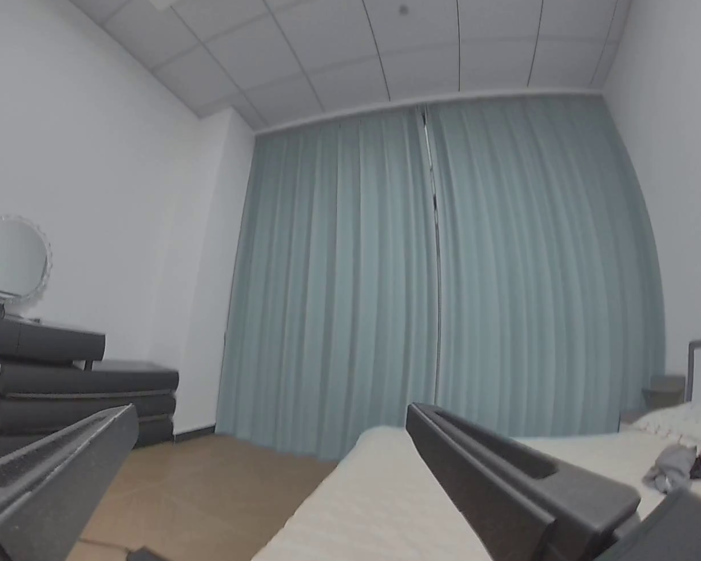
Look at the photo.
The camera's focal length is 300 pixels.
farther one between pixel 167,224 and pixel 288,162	Pixel 288,162
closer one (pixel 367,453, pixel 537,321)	Pixel 367,453
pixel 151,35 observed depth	1.4 m
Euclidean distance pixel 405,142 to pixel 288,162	1.1 m
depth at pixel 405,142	2.3 m
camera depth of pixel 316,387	2.1 m
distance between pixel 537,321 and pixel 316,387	1.5 m
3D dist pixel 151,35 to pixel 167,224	1.5 m
